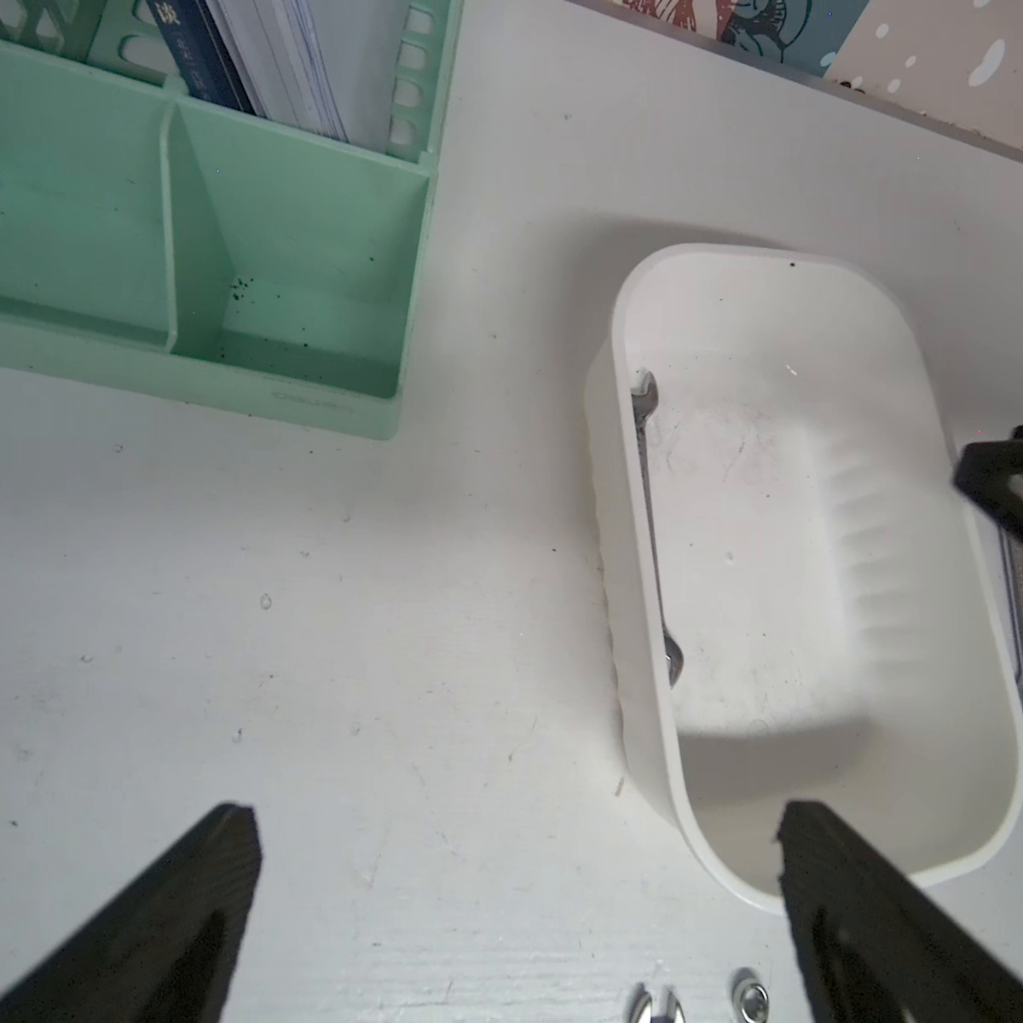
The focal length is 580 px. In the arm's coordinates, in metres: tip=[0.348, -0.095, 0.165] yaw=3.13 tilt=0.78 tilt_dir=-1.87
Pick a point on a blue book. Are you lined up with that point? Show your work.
Blue book: at (193, 40)
Where the gripper would land if lowered straight down: (420, 732)
Gap right in the image ≈ -0.087 m
Gap up in the image ≈ 0.193 m
Image right, in the arm's axes = (cos(yaw), sin(yaw)) = (cos(3.13), sin(3.13)) = (-1.000, 0.012)
Image up, in the arm's axes = (-sin(yaw), cos(yaw)) = (-0.012, -1.000)
Move = gap right * image right + gap up * image up = -0.087 * (-1.000, 0.012) + 0.193 * (-0.012, -1.000) = (0.085, -0.194) m
New position = tip + move = (0.348, -0.095) + (0.085, -0.194) = (0.433, -0.289) m
Length of the move = sqrt(0.085^2 + (-0.194)^2) = 0.212 m
Lined up (within 0.02 m)? 0.212 >= 0.02, so no
